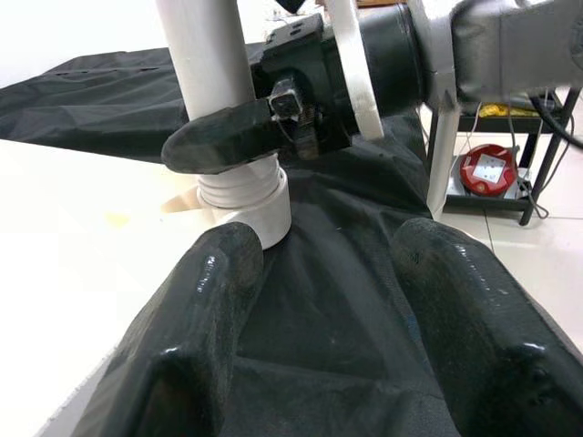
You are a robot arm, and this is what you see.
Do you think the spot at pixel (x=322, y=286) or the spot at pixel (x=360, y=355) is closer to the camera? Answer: I'd say the spot at pixel (x=360, y=355).
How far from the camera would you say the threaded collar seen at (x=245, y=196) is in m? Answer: Close to 0.196 m.
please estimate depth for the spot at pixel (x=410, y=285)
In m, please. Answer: It's roughly 0.090 m from the lens.
